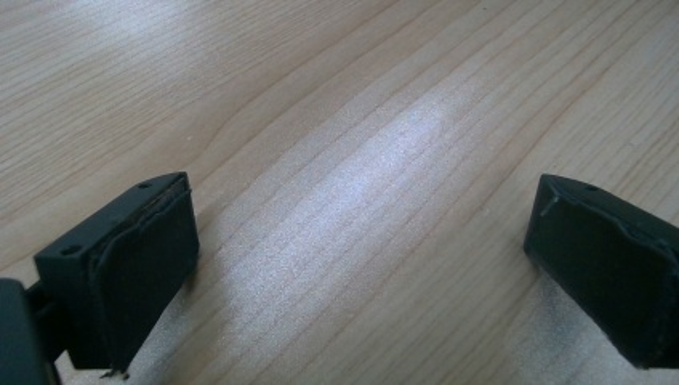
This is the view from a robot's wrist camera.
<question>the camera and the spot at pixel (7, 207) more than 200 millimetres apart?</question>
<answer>no</answer>
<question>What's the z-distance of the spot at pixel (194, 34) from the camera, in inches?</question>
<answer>5.2</answer>
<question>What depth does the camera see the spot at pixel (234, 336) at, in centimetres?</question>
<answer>9.1</answer>
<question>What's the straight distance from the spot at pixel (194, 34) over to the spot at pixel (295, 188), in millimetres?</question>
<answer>75</answer>
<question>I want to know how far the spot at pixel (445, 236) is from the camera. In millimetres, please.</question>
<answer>103</answer>
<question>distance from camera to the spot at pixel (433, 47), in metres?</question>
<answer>0.131</answer>
